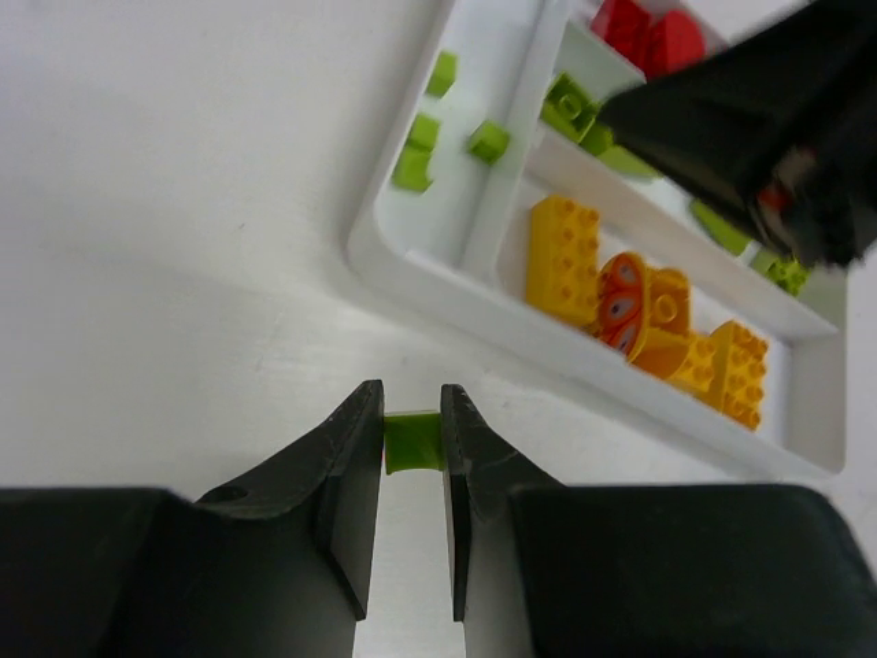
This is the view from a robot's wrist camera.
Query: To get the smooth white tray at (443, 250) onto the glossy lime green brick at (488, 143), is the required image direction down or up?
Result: up
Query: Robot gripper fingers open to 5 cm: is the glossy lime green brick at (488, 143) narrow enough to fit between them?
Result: yes
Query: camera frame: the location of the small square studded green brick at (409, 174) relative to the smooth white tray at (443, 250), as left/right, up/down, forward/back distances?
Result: left 1.7 cm; up 3.5 cm; back 1.1 cm
